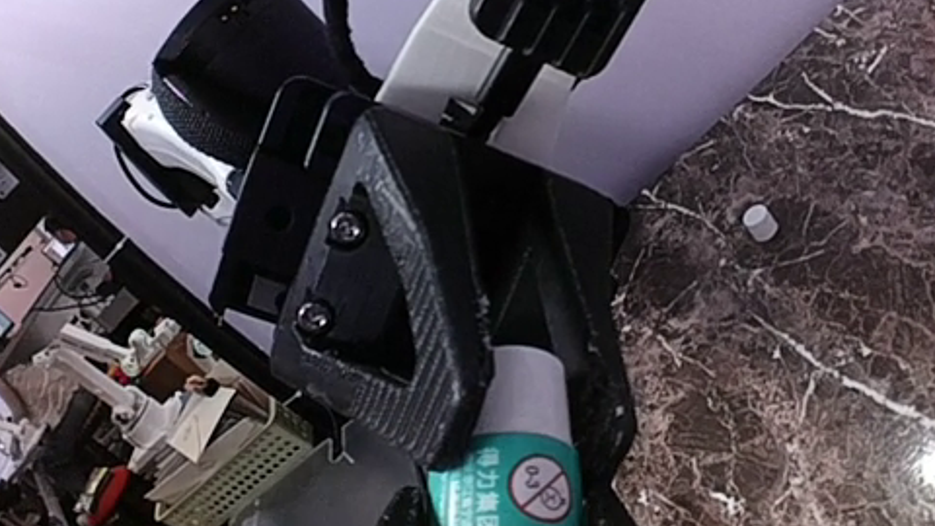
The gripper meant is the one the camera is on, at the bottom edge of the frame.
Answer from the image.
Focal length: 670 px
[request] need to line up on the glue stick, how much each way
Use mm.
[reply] 1 right; 14 up
